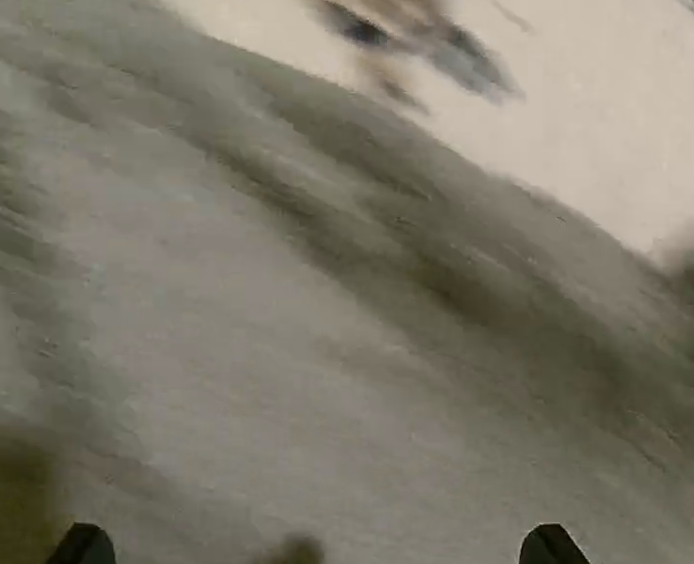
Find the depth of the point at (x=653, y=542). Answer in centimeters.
21.1
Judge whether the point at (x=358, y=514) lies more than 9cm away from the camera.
yes
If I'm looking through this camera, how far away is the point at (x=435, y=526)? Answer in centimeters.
19.9
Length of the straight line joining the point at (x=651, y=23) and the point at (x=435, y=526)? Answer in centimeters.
31.4
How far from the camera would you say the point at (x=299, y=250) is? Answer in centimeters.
21.6
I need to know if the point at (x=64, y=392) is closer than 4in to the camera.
no
